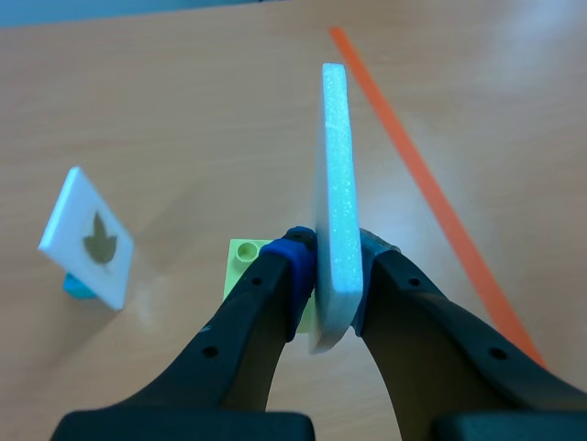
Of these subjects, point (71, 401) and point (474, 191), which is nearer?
point (71, 401)

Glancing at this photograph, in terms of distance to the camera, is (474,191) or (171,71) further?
(171,71)

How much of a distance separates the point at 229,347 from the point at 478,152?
0.359 meters

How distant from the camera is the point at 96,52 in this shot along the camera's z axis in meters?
0.438

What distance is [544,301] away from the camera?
0.895ft

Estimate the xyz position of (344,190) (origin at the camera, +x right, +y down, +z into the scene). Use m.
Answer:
(0.012, -0.009, 0.090)

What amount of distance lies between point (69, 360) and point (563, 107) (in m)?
0.525

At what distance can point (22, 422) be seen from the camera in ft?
0.746

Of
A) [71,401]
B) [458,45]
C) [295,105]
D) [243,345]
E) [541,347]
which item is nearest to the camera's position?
[243,345]

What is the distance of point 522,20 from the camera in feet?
1.605

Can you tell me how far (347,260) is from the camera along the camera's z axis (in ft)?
0.271

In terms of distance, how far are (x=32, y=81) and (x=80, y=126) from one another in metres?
0.107

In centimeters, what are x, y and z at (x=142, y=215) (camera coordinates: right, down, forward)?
(-13.3, -1.0, 31.1)

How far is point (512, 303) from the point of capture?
27.2 cm

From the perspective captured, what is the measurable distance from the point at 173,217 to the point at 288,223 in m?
0.099

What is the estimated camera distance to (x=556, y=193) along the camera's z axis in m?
0.330

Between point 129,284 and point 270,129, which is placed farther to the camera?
point 270,129

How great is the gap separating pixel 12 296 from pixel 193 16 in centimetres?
40.4

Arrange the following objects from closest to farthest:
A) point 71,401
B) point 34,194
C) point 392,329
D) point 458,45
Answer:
point 392,329
point 71,401
point 34,194
point 458,45

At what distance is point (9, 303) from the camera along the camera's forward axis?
268 mm

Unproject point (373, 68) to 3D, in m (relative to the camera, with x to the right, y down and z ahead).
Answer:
(0.092, -0.189, 0.427)

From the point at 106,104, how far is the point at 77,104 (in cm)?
3.2

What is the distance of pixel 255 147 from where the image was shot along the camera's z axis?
355 mm
